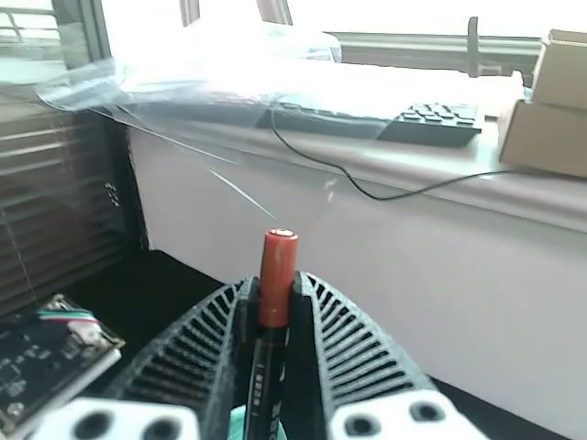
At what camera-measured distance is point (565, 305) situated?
0.363 m

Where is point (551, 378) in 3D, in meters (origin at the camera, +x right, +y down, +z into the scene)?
(0.252, 0.159, 0.402)

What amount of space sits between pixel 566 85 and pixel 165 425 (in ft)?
1.099

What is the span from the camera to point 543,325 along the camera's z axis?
1.259 ft

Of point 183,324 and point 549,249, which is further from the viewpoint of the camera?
point 549,249

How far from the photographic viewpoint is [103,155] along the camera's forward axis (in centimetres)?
66.1

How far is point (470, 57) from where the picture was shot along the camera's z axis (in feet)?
2.079

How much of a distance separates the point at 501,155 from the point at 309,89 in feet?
0.830

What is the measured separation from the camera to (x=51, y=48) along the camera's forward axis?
0.551 m

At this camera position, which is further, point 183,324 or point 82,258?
point 82,258

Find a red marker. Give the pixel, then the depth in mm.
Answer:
(276, 266), 127 mm

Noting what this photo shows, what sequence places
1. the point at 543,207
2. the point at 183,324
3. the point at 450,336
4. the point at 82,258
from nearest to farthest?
the point at 183,324, the point at 543,207, the point at 450,336, the point at 82,258

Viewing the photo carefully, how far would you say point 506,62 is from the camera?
63.5cm

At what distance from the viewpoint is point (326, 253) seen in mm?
506

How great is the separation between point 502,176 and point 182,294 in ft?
1.628

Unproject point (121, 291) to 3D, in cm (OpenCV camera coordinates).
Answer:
(-27.5, 12.6, 67.4)

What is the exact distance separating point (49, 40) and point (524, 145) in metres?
0.570

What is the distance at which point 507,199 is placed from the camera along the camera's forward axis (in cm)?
34.2
